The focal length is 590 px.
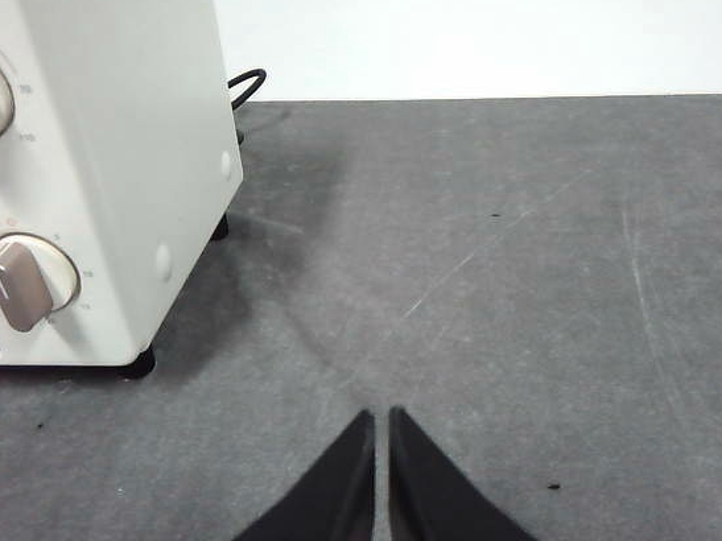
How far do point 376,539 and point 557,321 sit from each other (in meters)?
0.167

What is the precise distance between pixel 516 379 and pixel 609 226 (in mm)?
182

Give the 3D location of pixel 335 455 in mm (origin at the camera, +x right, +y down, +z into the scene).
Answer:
(-4, 31, 98)

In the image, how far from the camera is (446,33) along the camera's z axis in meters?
0.647

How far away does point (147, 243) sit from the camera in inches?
10.93

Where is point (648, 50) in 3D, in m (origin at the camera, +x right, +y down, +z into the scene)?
(0.310, -0.237, 0.643)

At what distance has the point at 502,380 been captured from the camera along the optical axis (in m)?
0.294

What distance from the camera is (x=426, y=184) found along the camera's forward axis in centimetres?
49.5

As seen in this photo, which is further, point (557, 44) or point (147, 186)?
point (557, 44)

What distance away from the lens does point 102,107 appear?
240 millimetres

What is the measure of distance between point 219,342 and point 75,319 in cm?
8.4

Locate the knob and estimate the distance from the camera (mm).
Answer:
(25, 279), 237 mm

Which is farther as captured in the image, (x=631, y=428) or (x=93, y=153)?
(x=631, y=428)

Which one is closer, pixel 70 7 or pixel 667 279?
pixel 70 7

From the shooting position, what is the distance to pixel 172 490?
9.78 inches

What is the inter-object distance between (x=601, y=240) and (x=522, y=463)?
0.687 ft

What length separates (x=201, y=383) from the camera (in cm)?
30.1

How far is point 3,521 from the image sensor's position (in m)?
0.239
